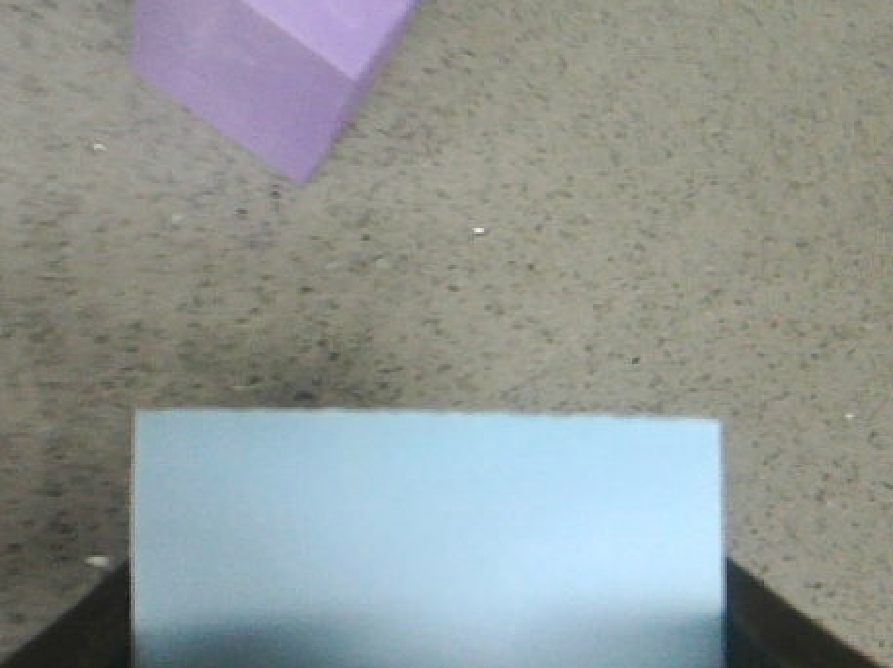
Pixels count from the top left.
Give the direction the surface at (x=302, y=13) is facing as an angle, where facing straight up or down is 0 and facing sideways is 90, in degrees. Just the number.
1
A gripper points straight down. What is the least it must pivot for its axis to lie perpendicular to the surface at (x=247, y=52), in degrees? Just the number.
89
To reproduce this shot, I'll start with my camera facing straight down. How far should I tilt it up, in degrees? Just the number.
28
